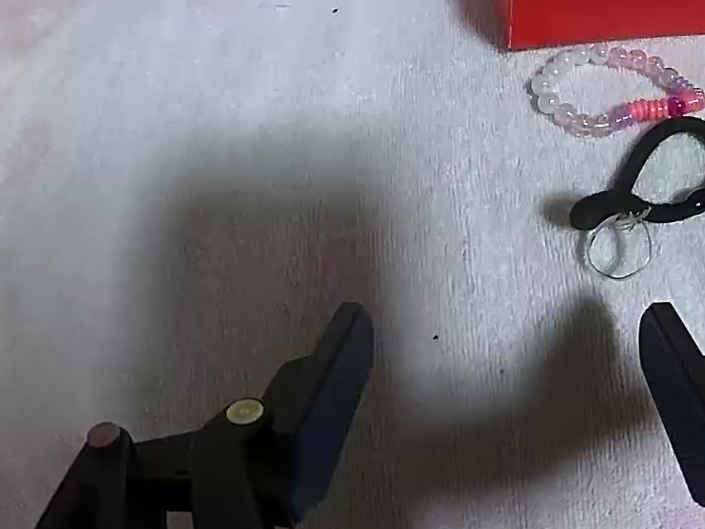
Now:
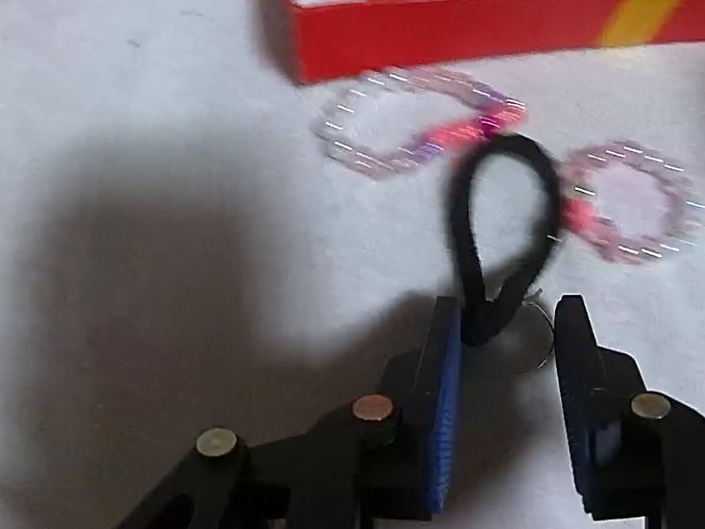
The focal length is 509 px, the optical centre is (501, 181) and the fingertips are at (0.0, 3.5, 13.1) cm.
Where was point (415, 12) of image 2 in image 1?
out of view
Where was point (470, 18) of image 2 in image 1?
[652, 0]
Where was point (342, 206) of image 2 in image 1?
[552, 151]
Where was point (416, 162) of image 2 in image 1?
[613, 126]
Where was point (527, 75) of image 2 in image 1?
[699, 53]
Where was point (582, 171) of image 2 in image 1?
out of view
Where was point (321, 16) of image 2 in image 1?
out of view
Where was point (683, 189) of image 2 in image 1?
out of view
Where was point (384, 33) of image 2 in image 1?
[581, 9]
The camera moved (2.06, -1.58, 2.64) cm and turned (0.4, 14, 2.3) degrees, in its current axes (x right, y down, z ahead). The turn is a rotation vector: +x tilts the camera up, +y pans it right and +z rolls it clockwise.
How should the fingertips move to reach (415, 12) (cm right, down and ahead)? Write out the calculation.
Same point in image 1: out of view, so can't triangulate
Depth by eye ≈ 14.6 cm
Right of the camera ≈ -2.6 cm
Down from the camera ≈ -5.1 cm
From the fingertips = (right, down, depth) − fingertips = (-2.6, -5.1, 14.6) − (0.0, 3.5, 13.1) = (-2.6, -8.6, 1.5) cm
Would the fingertips close on that exact spot? no
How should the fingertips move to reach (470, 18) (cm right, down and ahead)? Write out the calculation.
Same point in image 1: (652, 0)
Lens distortion: too large to triangulate
Depth by eye ≈ 15.7 cm
Right of the camera ≈ -1.0 cm
Down from the camera ≈ -5.2 cm
From the fingertips = (right, down, depth) − fingertips = (-1.0, -5.2, 15.7) − (0.0, 3.5, 13.1) = (-1.0, -8.7, 2.6) cm
Would the fingertips close on that exact spot? no
